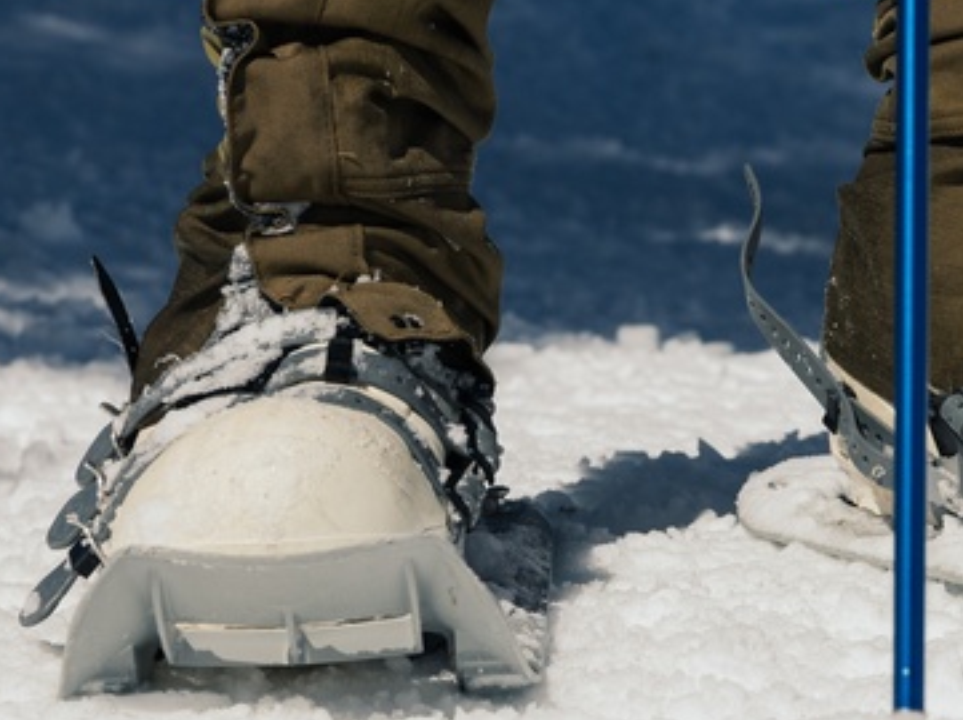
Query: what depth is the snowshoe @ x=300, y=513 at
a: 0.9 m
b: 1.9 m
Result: b: 1.9 m
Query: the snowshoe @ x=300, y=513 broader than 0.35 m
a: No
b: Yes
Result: a: No
